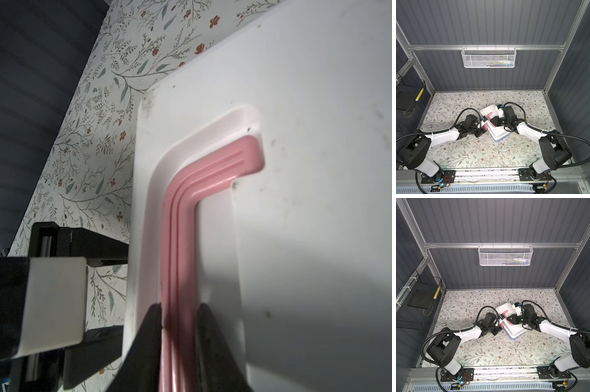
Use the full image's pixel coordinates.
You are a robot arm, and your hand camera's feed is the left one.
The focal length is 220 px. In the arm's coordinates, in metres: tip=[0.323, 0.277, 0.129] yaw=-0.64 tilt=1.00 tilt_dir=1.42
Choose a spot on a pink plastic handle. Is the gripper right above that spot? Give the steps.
Pink plastic handle: pixel (216, 162)
Spot straight below the gripper: (177, 316)
Offset right in the picture ≈ 0.025 m
Offset up in the picture ≈ 0.061 m
Picture right, in the arm's axes = (cos(yaw), sin(yaw)) = (cos(-0.64), sin(-0.64)) = (0.802, -0.597)
Picture up, in the arm's axes = (-sin(yaw), cos(yaw)) = (0.597, 0.802)
Move = offset right × picture right + offset up × picture up = 0.025 × (0.802, -0.597) + 0.061 × (0.597, 0.802) = (0.056, 0.034) m
New position = tip + move = (0.323, 0.277) + (0.056, 0.034) = (0.379, 0.311) m
Distance to move = √(0.056² + 0.034²) = 0.066 m
Lined up (within 0.02 m)? 0.066 ≥ 0.02, so no
